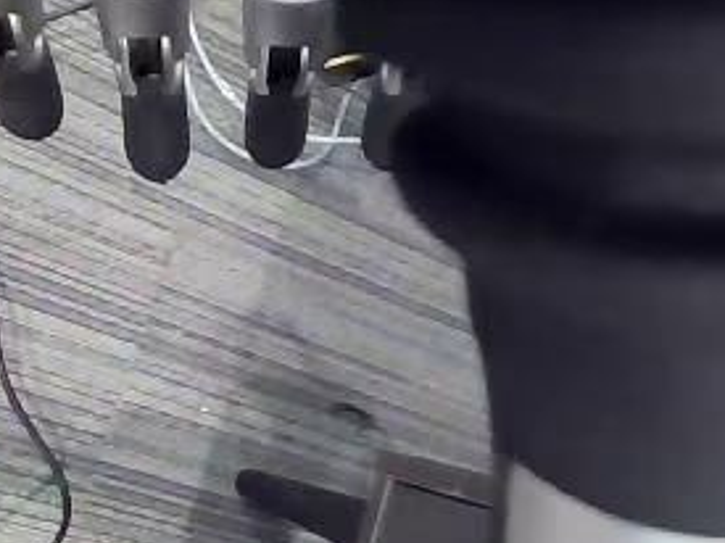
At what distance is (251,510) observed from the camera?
674 mm

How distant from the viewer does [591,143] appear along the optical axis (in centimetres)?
6.6

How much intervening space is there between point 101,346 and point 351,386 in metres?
0.231

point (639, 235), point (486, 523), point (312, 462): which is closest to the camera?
point (639, 235)

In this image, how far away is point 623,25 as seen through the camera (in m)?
0.059

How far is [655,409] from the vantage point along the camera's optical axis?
0.255 ft

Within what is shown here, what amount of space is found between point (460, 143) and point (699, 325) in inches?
0.98

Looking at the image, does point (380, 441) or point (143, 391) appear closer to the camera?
point (143, 391)

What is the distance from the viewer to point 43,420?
58.7cm

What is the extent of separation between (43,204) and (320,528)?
32.2 cm

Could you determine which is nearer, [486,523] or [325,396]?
[486,523]

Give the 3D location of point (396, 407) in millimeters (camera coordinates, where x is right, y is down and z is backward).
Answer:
(29, 125, -747)

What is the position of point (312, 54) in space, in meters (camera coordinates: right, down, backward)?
(-0.011, -0.045, -0.164)

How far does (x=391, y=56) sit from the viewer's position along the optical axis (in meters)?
0.071

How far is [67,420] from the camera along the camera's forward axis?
596 mm

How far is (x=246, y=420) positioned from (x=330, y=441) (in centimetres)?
8.4

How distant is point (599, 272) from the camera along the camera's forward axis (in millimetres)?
70
